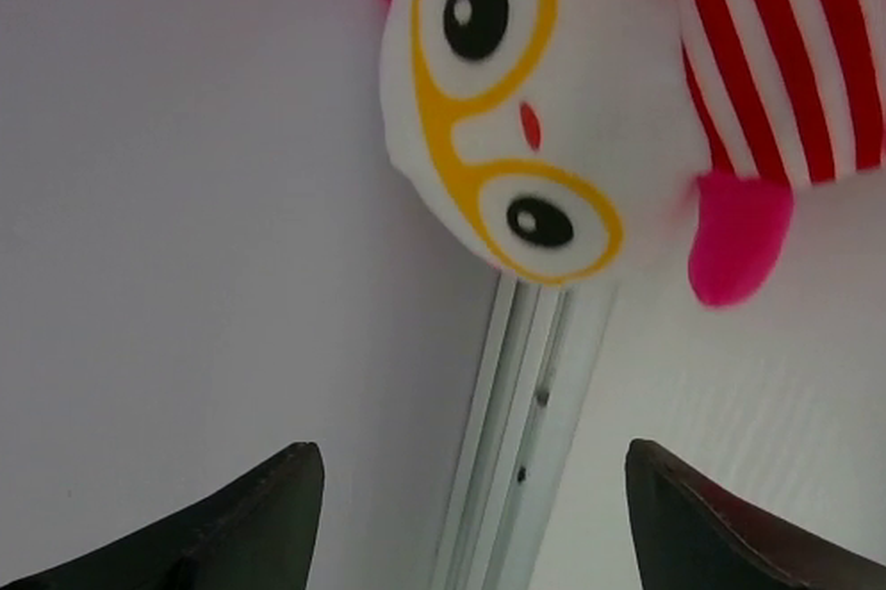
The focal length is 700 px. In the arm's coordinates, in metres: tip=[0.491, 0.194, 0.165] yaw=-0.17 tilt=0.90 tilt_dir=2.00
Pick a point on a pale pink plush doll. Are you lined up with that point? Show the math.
Pale pink plush doll: pixel (574, 84)
Spot straight below the gripper: (688, 370)
Error right in the picture ≈ -0.007 m
Error up in the picture ≈ 0.087 m
Picture right, in the arm's axes = (cos(yaw), sin(yaw)) = (cos(-0.17), sin(-0.17)) = (0.986, -0.169)
Picture up, in the arm's axes = (-sin(yaw), cos(yaw)) = (0.169, 0.986)
Move = error right × picture right + error up × picture up = -0.007 × (0.986, -0.169) + 0.087 × (0.169, 0.986) = (0.008, 0.087) m
Goal = tip + move = (0.491, 0.194) + (0.008, 0.087) = (0.499, 0.281) m
Length of the move = √(0.008² + 0.087²) = 0.087 m
Lined up (within 0.02 m)? 0.087 ≥ 0.02, so no
